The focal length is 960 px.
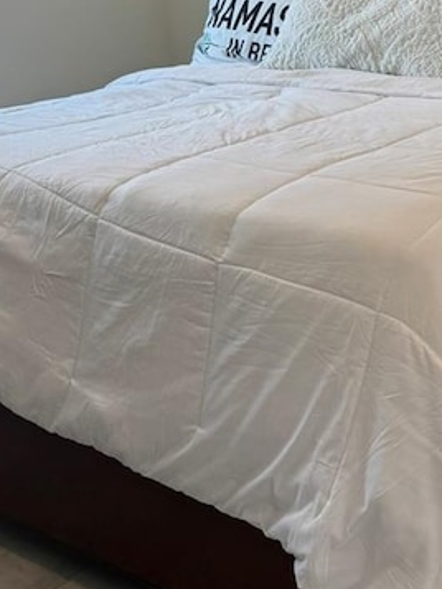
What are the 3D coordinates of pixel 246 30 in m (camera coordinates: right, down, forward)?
(0.08, -0.87, 3.10)

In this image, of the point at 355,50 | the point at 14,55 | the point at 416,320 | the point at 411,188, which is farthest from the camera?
the point at 14,55

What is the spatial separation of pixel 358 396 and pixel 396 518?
6.5 inches

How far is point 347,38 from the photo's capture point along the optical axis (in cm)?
272

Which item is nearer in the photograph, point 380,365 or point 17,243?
point 380,365

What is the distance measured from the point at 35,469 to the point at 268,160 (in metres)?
0.77

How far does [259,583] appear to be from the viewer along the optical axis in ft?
5.46

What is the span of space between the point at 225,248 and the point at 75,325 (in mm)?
377

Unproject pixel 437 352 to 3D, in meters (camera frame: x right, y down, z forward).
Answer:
(0.29, 0.08, 1.31)

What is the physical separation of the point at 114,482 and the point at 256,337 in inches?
20.4

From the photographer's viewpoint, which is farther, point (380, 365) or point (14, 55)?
point (14, 55)

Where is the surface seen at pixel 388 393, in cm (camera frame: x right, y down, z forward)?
(23, 13, 134)

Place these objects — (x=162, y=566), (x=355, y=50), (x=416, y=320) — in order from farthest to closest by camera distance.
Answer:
1. (x=355, y=50)
2. (x=162, y=566)
3. (x=416, y=320)

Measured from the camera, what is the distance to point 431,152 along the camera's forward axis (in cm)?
177

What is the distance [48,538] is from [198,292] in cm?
84

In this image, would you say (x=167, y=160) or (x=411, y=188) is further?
(x=167, y=160)

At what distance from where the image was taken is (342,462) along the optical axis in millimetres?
1389

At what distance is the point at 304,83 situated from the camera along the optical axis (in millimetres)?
2668

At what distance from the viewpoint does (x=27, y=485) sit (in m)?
2.06

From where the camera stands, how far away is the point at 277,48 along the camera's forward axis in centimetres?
292

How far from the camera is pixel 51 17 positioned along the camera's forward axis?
3.78 metres

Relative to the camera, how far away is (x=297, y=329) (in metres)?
1.43

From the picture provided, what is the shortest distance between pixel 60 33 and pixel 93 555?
7.98ft
